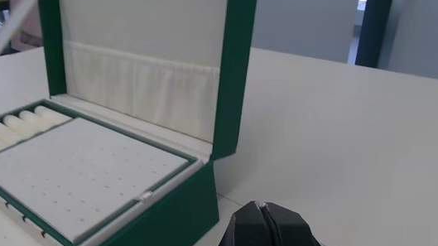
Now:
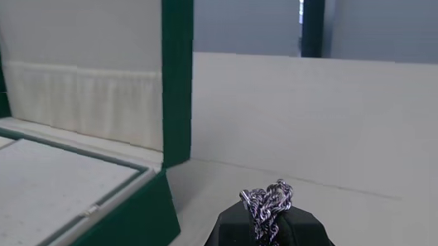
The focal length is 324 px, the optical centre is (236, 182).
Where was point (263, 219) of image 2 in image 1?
moved
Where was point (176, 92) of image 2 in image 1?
moved
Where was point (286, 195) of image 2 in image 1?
moved
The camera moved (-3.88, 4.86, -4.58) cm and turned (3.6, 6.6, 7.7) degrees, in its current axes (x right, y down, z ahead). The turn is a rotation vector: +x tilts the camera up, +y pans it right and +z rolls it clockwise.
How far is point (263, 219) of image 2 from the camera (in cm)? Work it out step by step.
Match in image 1: it moved, so can't triangulate
Estimated depth ≈ 8.4 cm
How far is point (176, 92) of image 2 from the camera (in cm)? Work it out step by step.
Match in image 1: it moved, so can't triangulate
Estimated depth ≈ 20.9 cm
